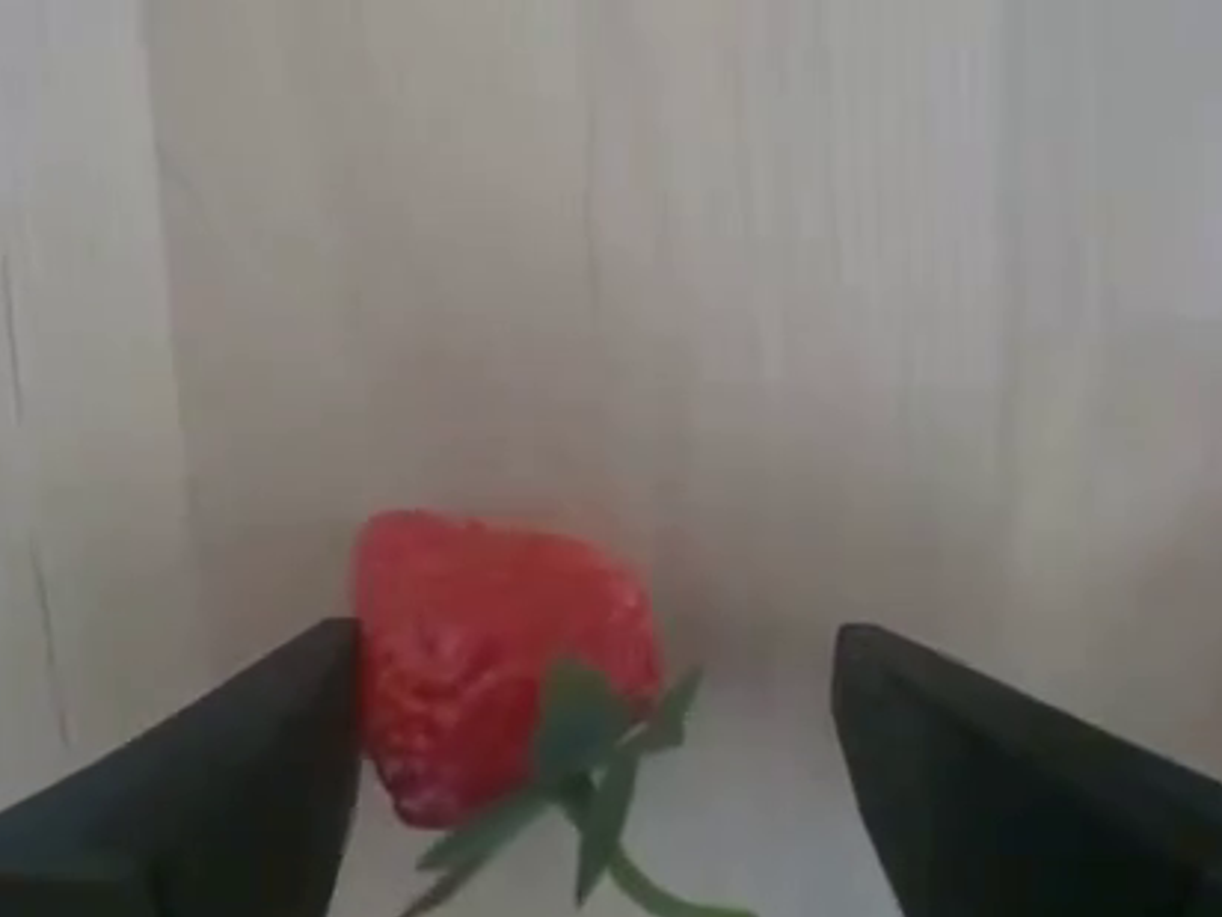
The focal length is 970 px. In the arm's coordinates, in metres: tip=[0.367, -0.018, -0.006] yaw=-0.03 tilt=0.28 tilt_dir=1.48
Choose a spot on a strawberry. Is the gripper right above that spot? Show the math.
Strawberry: pixel (496, 707)
Going straight down, the gripper lands at: (598, 696)
Gap right in the image ≈ -0.012 m
Gap up in the image ≈ 0.005 m
Image right, in the arm's axes = (cos(yaw), sin(yaw)) = (cos(-0.03), sin(-0.03)) = (1.000, -0.030)
Image up, in the arm's axes = (-sin(yaw), cos(yaw)) = (0.030, 1.000)
Move = gap right × image right + gap up × image up = -0.012 × (1.000, -0.030) + 0.005 × (0.030, 1.000) = (-0.012, 0.005) m
Goal = tip + move = (0.367, -0.018) + (-0.012, 0.005) = (0.355, -0.013) m
Distance to move = √((-0.012)² + 0.005²) = 0.013 m
Lined up (within 0.02 m)? 0.013 < 0.02, so yes
